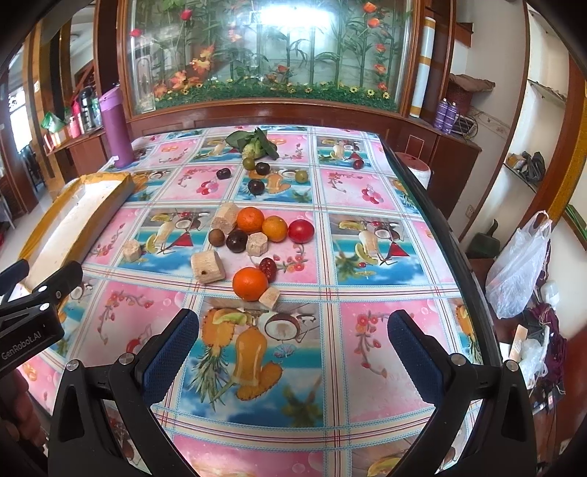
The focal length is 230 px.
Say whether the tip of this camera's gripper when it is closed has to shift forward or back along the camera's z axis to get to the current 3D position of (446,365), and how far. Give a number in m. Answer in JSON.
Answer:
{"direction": "back", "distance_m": 0.073}

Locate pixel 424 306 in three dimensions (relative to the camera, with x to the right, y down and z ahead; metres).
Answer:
(0.155, 0.072, 0.224)

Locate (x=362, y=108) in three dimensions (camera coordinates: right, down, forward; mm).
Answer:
(414, -798, 1098)

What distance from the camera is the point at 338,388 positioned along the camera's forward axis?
6.47 inches

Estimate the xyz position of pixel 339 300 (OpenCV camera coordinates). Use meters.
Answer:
(0.051, 0.059, 0.232)

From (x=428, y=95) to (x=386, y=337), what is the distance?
163.2cm

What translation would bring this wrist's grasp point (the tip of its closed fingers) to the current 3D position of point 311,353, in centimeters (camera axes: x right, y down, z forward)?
(1.7, 6.2, 6.0)

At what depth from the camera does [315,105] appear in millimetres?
1095

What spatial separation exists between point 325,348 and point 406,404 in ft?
0.327

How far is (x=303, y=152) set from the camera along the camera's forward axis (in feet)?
1.605

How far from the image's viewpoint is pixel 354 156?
491 millimetres

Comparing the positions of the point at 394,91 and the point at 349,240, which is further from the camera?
the point at 394,91

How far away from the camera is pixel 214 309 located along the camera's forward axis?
0.215m

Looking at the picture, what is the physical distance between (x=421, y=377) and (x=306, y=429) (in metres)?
0.126

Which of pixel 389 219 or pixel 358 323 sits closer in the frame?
pixel 358 323

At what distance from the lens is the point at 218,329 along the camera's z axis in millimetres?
201

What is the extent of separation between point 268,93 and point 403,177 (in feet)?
3.439

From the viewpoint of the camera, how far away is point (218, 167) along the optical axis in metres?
0.425

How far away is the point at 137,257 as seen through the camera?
250 millimetres

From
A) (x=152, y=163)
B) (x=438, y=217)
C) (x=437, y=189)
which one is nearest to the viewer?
(x=438, y=217)

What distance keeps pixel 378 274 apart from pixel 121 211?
1.400ft

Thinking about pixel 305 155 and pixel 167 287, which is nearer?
pixel 167 287

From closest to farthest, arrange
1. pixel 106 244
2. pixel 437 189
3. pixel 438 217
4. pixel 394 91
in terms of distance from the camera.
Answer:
pixel 106 244
pixel 438 217
pixel 394 91
pixel 437 189

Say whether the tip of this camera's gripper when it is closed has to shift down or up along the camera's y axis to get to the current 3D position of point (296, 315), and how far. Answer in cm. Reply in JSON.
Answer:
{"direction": "down", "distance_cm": 3.4}

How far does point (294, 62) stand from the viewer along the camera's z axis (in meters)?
0.991

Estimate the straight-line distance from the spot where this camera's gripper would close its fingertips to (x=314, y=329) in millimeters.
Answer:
93

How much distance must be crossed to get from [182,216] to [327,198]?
0.760ft
